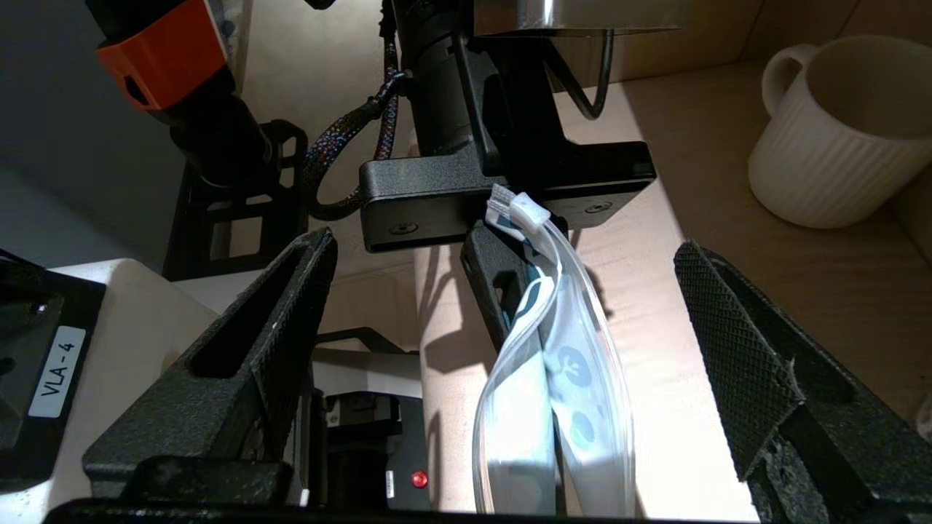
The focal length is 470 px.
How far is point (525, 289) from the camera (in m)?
0.170
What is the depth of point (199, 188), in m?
0.560
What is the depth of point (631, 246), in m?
0.359
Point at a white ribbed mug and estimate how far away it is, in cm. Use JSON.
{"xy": [842, 148], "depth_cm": 28.0}
